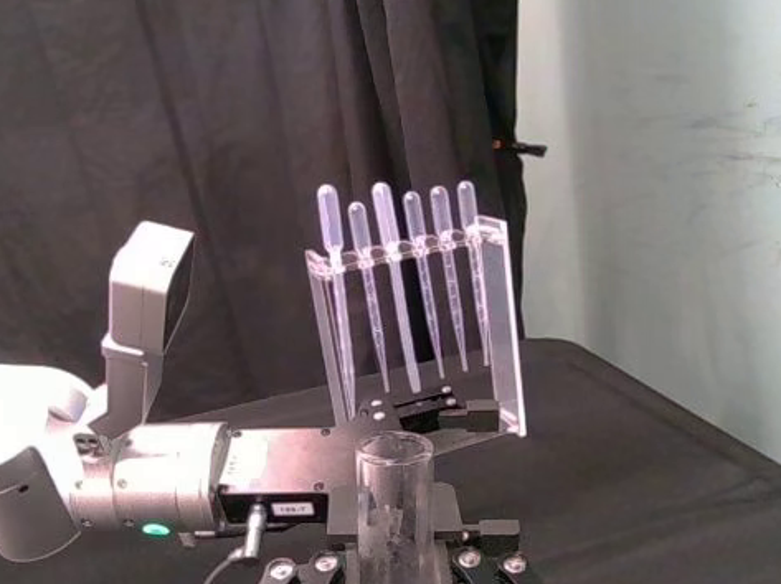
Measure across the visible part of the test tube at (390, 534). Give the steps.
Real size ~ 1.7 cm
Edge pixels: (357, 536), (433, 533)
Apparent size = sqrt((433 - 357)**2 + (536 - 533)**2) = 76 px
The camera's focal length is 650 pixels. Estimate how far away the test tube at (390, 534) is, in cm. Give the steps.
Distance from the camera = focal length * real size / apparent size = 650 * 1.7 / 76 = 14.5 cm
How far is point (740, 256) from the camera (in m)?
0.84
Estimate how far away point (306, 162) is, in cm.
110.6
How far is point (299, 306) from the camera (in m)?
1.23
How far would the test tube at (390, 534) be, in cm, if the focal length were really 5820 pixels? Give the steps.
Distance from the camera = focal length * real size / apparent size = 5820 * 1.7 / 76 = 130.2 cm
